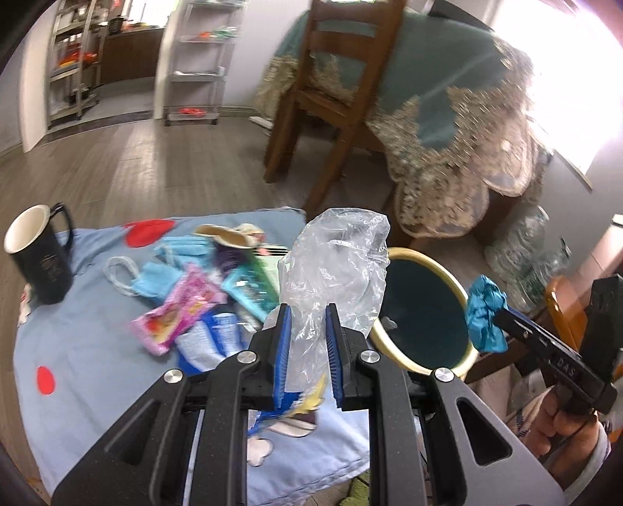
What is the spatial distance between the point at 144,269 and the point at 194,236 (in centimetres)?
8.5

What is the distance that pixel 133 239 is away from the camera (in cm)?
29.2

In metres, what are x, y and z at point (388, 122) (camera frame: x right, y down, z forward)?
(0.181, -0.304, 0.464)

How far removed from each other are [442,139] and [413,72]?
17.5cm

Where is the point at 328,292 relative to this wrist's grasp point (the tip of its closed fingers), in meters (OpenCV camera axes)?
(0.012, -0.013, 0.007)

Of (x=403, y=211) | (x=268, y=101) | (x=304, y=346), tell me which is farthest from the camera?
(x=268, y=101)

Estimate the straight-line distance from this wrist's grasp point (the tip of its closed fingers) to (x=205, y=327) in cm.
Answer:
14.0

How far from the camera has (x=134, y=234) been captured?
11.62 inches

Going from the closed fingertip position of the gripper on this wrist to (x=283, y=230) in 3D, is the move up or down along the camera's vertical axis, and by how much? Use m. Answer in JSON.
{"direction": "up", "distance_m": 0.078}

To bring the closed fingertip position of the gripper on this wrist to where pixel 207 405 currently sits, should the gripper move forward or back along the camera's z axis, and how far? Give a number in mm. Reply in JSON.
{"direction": "back", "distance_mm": 77}

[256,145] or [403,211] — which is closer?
[403,211]

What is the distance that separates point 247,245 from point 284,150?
0.720m

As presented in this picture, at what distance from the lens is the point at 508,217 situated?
1.061 metres

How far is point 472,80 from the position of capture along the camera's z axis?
0.851ft

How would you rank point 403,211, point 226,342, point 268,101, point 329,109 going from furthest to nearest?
point 268,101 > point 329,109 > point 403,211 > point 226,342

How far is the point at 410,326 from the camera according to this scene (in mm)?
520

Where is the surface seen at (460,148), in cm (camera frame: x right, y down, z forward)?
(26.4, -18.6, 32.4)

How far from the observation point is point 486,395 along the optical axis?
0.536 meters

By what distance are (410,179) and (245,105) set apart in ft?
4.903

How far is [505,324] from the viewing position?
0.158 meters

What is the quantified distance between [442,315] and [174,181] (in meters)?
0.959

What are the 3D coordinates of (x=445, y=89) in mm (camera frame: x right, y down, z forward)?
(256, -310, 313)

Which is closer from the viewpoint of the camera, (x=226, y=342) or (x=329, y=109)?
(x=226, y=342)

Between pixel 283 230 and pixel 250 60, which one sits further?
pixel 250 60

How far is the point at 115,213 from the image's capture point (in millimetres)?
598

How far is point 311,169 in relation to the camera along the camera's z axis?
1150 millimetres

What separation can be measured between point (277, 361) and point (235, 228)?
307mm
